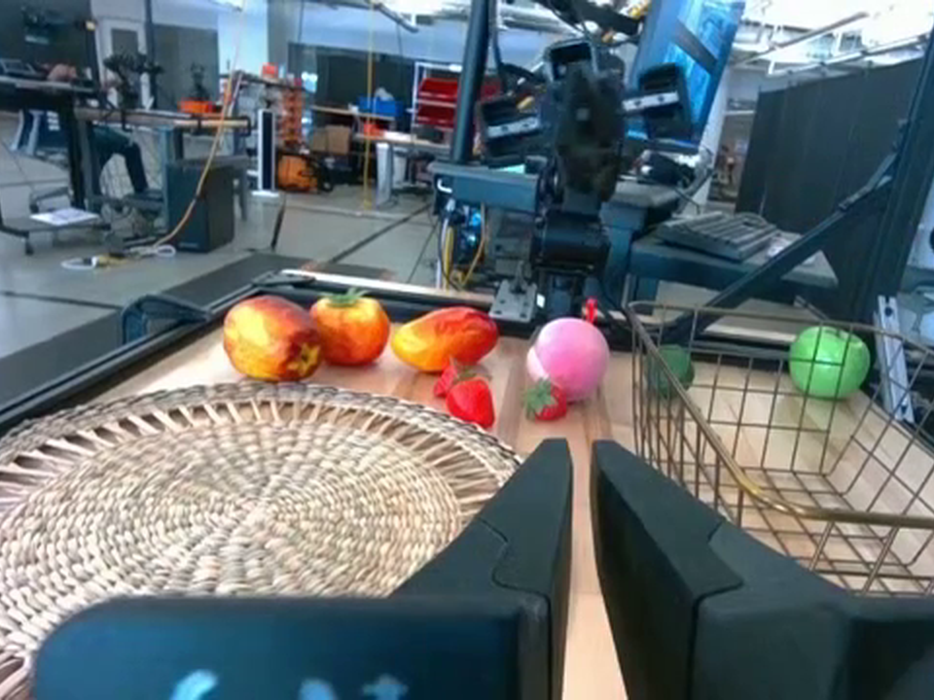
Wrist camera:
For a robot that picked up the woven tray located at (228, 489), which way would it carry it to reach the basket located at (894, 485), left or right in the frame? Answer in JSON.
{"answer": "right"}
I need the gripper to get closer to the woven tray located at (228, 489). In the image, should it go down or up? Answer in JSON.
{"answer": "down"}
